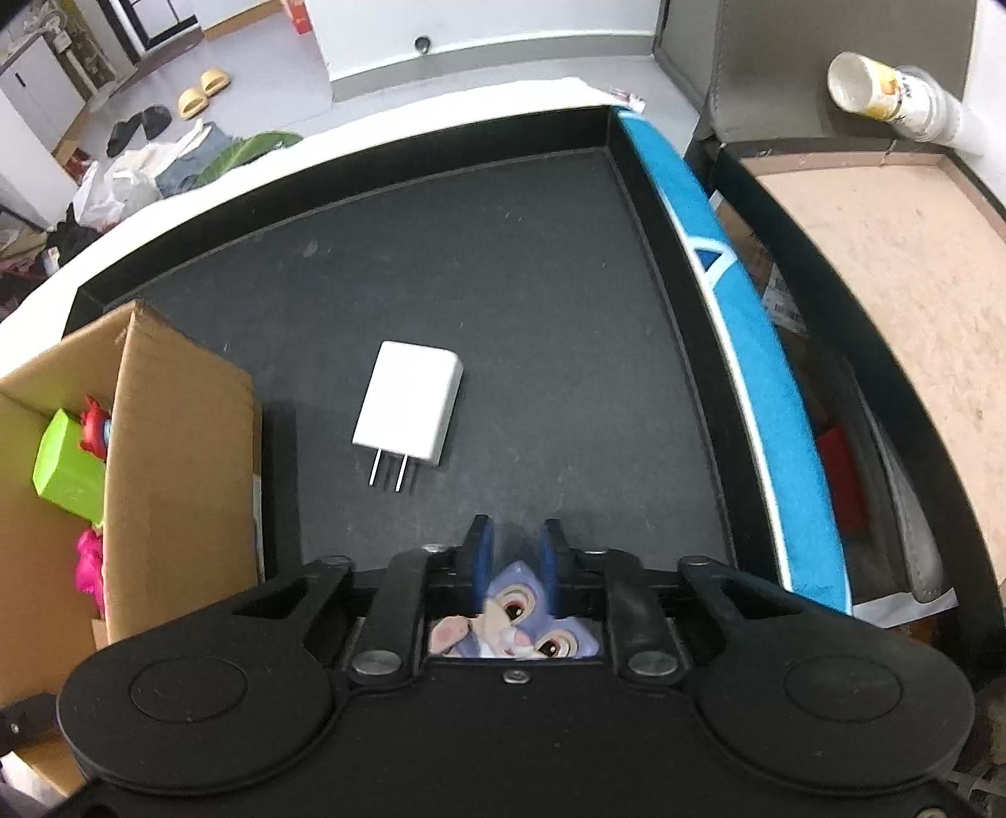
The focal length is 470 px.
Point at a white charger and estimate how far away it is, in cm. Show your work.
Position in the image: (410, 396)
Edges: (362, 405), (447, 428)
Apparent span = √((447 - 362)² + (428 - 405)²) = 88 px
True span ≈ 3.9 cm
Depth = focal length × true span / apparent span = 470 × 3.9 / 88 = 20.8 cm
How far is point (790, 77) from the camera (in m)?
0.296
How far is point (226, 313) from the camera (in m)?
0.244
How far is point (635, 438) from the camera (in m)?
0.203
